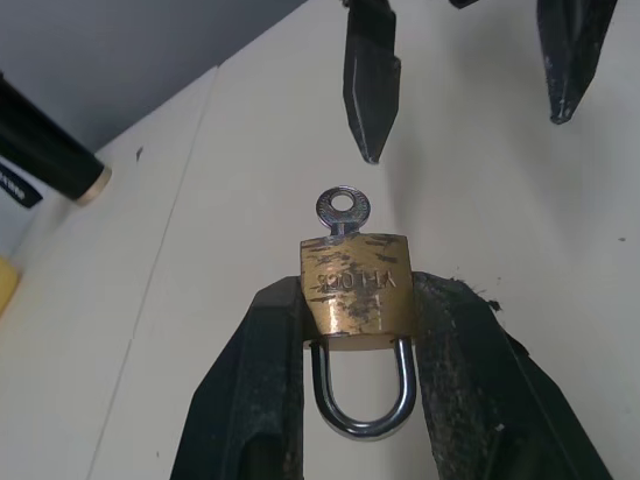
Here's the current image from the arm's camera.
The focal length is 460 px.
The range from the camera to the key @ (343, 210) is 0.122 m.
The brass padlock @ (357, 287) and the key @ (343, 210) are 0.035 m apart.
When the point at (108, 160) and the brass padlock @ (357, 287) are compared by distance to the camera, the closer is the brass padlock @ (357, 287).
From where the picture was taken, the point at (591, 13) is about 0.123 m away.
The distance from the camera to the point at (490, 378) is 0.063 m.
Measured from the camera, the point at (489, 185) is 0.222 m away.
